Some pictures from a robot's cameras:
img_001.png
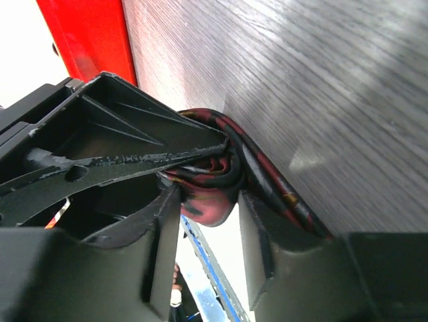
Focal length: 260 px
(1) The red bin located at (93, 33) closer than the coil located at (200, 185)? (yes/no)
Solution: no
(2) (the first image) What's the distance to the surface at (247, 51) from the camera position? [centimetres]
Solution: The camera is separated from the surface at (247, 51) by 11.3 cm.
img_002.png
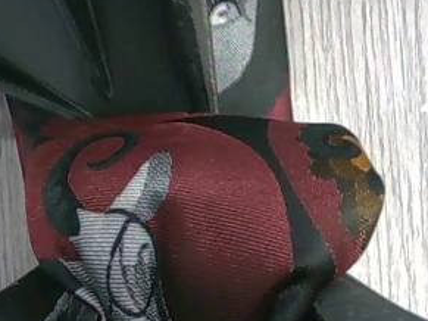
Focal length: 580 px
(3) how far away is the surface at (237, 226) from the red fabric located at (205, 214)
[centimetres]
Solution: From the red fabric located at (205, 214) to the surface at (237, 226) it is 0.5 cm.
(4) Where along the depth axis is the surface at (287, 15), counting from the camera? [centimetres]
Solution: In camera coordinates, the surface at (287, 15) has a depth of 16.4 cm.
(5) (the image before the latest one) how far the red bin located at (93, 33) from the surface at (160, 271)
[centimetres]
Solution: The real-world distance between the red bin located at (93, 33) and the surface at (160, 271) is approximately 27.7 cm.
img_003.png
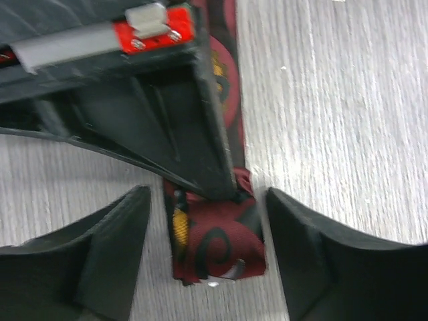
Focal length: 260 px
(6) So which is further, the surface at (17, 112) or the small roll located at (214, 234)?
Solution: Looking at the surface at (17, 112) and the small roll located at (214, 234), the one further back is the small roll located at (214, 234).
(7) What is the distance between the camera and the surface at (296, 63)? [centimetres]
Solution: The depth of the surface at (296, 63) is 15.6 cm.
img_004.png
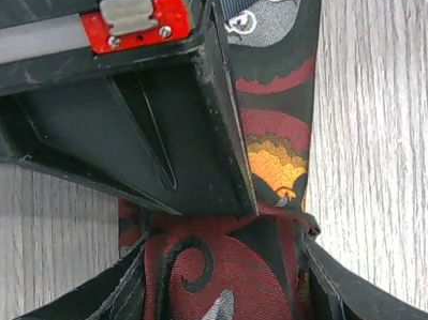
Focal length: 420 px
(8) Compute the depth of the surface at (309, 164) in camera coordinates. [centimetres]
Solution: The image puts the surface at (309, 164) at a depth of 16.4 cm.
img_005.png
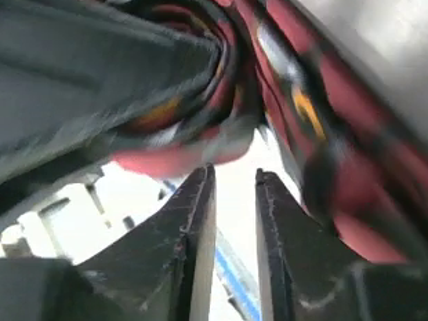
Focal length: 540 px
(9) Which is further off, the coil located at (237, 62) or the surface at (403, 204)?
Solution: In this photo, of the coil located at (237, 62) and the surface at (403, 204), the more distant one is the coil located at (237, 62).
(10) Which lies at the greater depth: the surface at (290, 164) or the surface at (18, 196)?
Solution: Between the surface at (290, 164) and the surface at (18, 196), the greater distance from the camera belongs to the surface at (18, 196).
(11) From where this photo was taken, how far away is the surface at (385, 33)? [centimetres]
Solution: From the viewpoint of this photo, the surface at (385, 33) is 10.6 cm away.
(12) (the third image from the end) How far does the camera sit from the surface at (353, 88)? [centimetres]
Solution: In camera coordinates, the surface at (353, 88) has a depth of 15.6 cm.
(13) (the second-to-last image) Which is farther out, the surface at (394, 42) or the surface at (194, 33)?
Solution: Of the two, the surface at (394, 42) and the surface at (194, 33), the farther is the surface at (394, 42).
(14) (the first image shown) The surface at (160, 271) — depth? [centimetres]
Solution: The surface at (160, 271) sits 8.8 cm from the camera.
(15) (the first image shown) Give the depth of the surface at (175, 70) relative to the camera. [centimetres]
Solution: The z-distance from the camera to the surface at (175, 70) is 20.4 cm.
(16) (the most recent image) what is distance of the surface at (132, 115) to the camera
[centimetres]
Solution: The estimated depth of the surface at (132, 115) from the camera is 15.2 cm.
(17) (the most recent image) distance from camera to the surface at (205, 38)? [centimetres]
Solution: Seen from the camera, the surface at (205, 38) lies at a depth of 15.8 cm.
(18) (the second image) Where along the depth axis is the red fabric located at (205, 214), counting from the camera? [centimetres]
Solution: The red fabric located at (205, 214) is at a depth of 9.1 cm.
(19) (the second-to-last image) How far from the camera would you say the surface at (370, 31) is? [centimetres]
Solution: The surface at (370, 31) has a depth from the camera of 17.4 cm.
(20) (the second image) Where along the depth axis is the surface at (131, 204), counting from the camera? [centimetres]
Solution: The z-distance from the camera to the surface at (131, 204) is 9.2 cm.
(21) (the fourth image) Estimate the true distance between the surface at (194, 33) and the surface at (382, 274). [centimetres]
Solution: The surface at (194, 33) and the surface at (382, 274) sit about 12.3 cm from each other.
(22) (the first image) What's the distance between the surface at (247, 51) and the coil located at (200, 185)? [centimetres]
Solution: distance from the surface at (247, 51) to the coil located at (200, 185) is roughly 6.8 cm
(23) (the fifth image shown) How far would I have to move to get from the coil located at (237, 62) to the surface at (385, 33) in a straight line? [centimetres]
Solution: The distance separating the coil located at (237, 62) and the surface at (385, 33) is roughly 5.5 cm.
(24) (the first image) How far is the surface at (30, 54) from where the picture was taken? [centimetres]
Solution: The surface at (30, 54) appears at a camera distance of 61.8 cm.
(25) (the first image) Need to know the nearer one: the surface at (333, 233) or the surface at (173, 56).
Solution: Looking at the surface at (333, 233) and the surface at (173, 56), what sits nearer the lens is the surface at (333, 233).
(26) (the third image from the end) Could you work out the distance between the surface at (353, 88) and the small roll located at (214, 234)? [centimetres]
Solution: The 3D distance between the surface at (353, 88) and the small roll located at (214, 234) comes to 11.8 cm.
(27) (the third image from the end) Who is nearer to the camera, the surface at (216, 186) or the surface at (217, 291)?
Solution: Of the surface at (216, 186) and the surface at (217, 291), the lower depth value goes to the surface at (216, 186).
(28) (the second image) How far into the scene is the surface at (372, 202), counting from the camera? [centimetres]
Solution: The surface at (372, 202) is at a depth of 10.0 cm.
